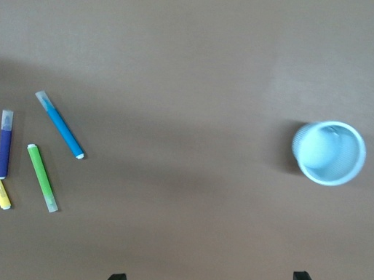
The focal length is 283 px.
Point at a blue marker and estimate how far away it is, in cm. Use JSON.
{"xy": [61, 125], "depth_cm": 48.7}
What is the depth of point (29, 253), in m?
0.575
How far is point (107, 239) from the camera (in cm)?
55.3
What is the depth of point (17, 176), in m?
0.535
